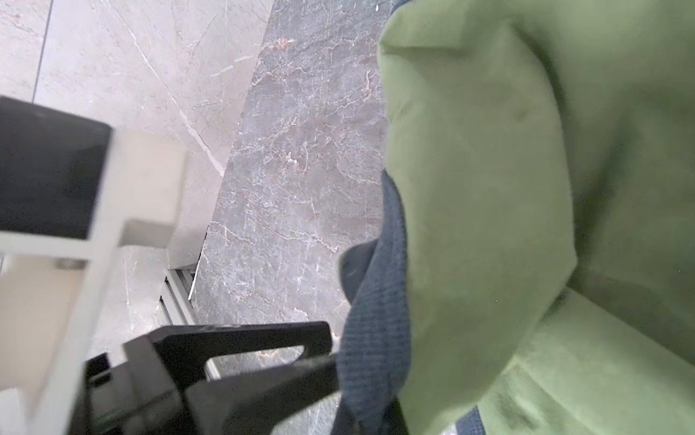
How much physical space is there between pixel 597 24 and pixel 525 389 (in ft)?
0.47

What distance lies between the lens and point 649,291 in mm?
129

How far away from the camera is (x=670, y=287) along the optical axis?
125 mm

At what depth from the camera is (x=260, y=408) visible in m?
0.11

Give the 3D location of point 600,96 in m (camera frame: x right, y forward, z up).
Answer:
(0.104, 0.138, 0.046)

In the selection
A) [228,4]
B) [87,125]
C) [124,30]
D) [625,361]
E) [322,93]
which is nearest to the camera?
[87,125]

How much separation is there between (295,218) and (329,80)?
116mm

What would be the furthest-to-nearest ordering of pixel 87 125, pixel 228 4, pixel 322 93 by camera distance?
1. pixel 228 4
2. pixel 322 93
3. pixel 87 125

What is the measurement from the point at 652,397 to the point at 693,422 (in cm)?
1.1

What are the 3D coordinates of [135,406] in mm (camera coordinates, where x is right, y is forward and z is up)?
(-56, 104, -47)

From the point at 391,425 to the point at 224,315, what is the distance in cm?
36.4

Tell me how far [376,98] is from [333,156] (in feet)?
0.19

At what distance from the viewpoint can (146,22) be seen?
0.42m

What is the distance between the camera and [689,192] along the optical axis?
121mm

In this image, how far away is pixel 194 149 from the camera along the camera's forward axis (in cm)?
50.1

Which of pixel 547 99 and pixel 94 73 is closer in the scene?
pixel 547 99

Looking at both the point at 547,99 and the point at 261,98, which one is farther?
the point at 261,98

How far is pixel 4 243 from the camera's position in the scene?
95 millimetres

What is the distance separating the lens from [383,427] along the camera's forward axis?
79mm

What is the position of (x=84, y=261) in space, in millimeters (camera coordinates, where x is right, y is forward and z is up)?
(-68, 101, -10)

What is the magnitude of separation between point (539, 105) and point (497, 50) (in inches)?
1.35

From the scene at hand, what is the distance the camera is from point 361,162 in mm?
271

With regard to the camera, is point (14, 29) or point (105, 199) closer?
point (105, 199)
